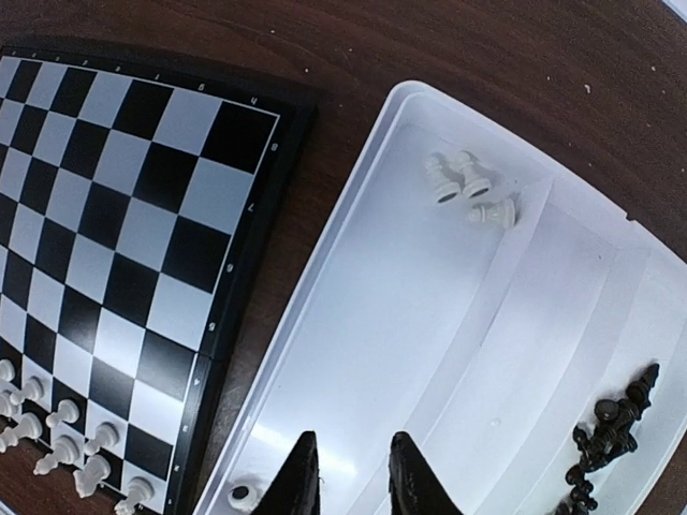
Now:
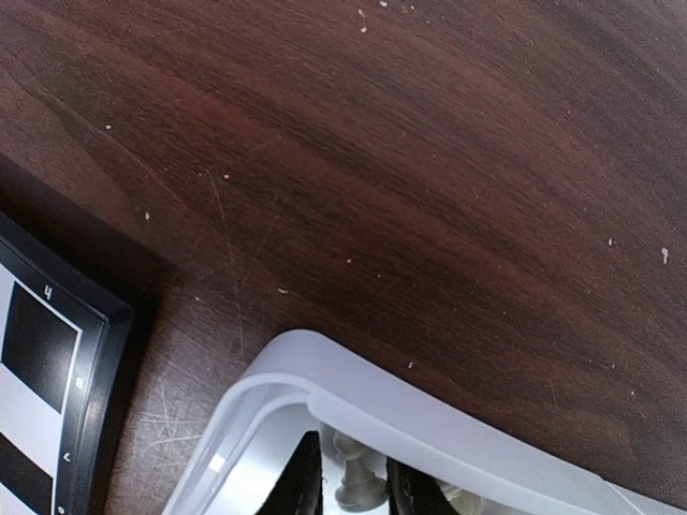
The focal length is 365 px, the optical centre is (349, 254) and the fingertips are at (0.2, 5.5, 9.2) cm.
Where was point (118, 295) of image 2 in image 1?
[302, 97]
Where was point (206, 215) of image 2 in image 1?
[342, 67]
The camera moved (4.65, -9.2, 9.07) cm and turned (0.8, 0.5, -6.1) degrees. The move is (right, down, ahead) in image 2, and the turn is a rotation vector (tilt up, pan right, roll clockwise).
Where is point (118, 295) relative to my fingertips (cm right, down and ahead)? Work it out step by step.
Same point in image 1: (302, 97)
Lens distortion: too large to triangulate
Estimated depth ≈ 8.6 cm
Right of the camera ≈ -6.3 cm
Down from the camera ≈ 1.1 cm
From the fingertips = (right, down, depth) − fingertips = (-6.3, 1.1, 8.6) − (0.2, 5.5, 9.2) = (-6.5, -4.4, -0.6) cm
If I closed now, would that point be between the fingertips? no
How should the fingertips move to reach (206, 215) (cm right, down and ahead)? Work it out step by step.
Same point in image 1: (342, 67)
Lens distortion: too large to triangulate
Estimated depth ≈ 9.8 cm
Right of the camera ≈ -4.1 cm
Down from the camera ≈ -1.1 cm
From the fingertips = (right, down, depth) − fingertips = (-4.1, -1.1, 9.8) − (0.2, 5.5, 9.2) = (-4.3, -6.6, 0.6) cm
If I closed now, would that point be between the fingertips? no
